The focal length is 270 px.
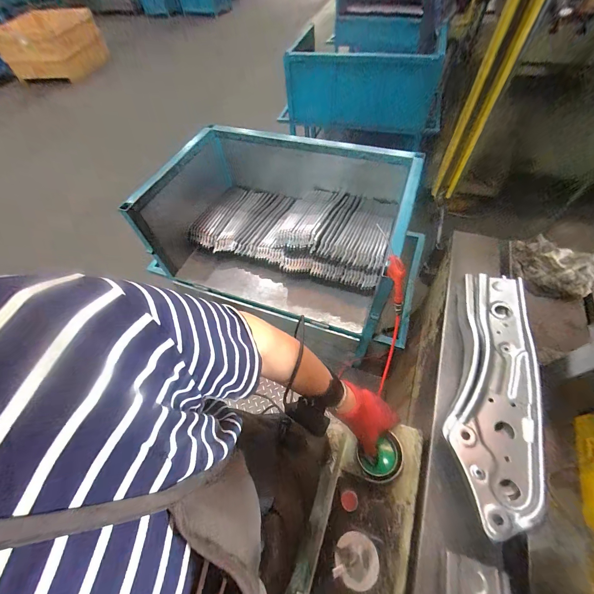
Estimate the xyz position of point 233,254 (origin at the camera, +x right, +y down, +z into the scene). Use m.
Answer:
(-0.302, -0.205, 1.302)

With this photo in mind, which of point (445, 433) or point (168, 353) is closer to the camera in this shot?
point (168, 353)

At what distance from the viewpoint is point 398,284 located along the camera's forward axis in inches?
29.09

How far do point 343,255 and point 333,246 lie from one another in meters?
0.05

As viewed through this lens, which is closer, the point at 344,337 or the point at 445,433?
the point at 445,433

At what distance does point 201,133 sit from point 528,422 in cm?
150.9

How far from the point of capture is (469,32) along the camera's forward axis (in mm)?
1638

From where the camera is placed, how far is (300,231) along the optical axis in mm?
1109

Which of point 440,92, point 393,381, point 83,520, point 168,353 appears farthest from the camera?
point 440,92

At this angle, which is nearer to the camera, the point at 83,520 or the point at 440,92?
the point at 83,520

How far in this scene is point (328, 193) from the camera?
1332mm

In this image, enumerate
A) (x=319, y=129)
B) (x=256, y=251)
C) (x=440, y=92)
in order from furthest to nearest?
(x=319, y=129) > (x=440, y=92) > (x=256, y=251)

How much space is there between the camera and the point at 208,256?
1.33m

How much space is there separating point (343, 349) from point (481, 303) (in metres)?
0.74

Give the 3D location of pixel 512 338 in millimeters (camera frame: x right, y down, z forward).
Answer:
(388, 74, 492)

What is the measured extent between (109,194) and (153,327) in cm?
156.6

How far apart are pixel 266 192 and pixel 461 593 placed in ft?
4.85

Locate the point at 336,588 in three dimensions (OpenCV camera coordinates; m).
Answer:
(0.062, 0.462, 0.433)

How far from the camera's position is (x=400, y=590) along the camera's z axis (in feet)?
1.35

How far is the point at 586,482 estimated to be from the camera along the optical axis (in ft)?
1.33

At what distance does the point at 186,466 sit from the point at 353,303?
1.03 meters

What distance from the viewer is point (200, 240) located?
1.32 m

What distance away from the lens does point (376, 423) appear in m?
0.48
